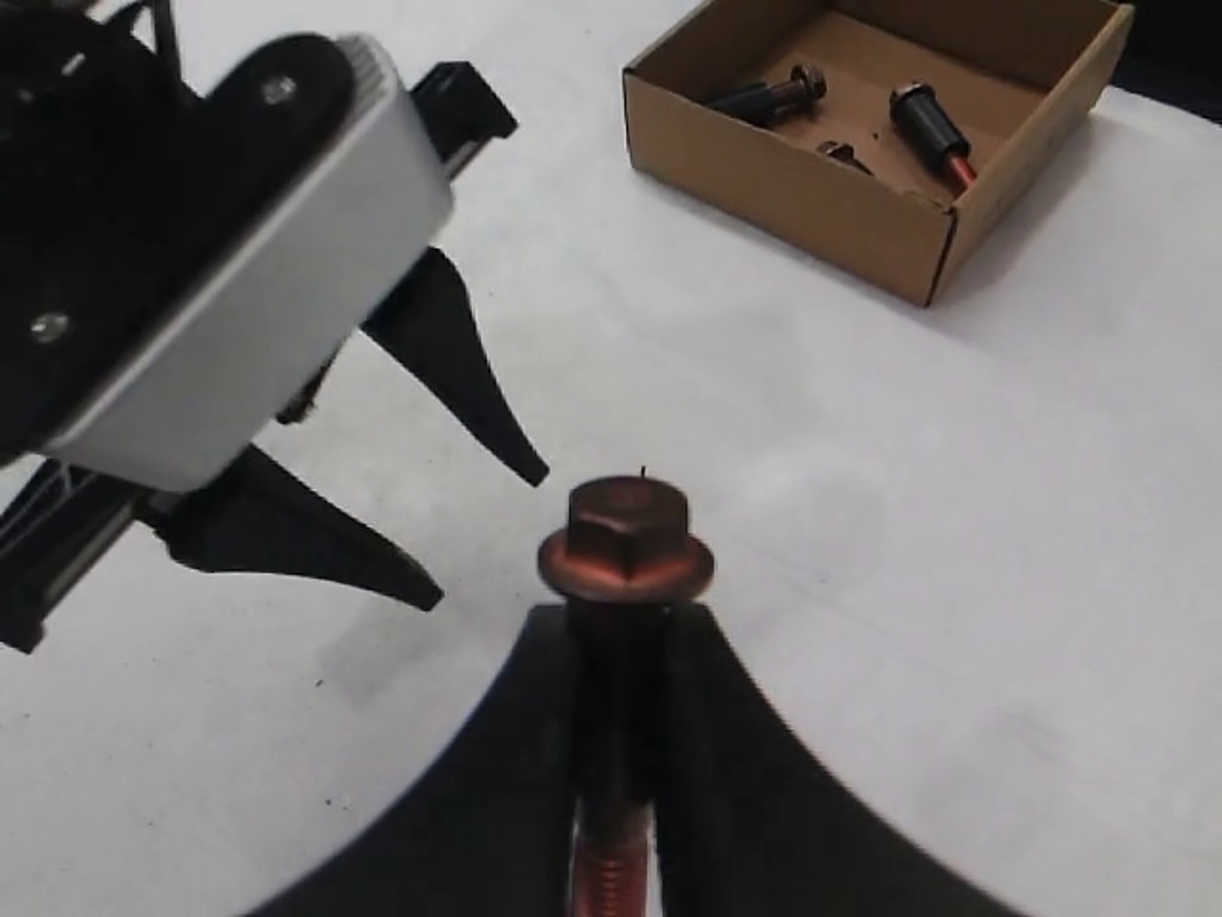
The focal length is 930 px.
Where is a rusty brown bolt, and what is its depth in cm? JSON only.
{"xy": [625, 549], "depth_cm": 9.8}
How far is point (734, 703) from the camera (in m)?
0.09
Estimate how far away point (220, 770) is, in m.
0.28
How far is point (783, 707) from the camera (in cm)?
28.0
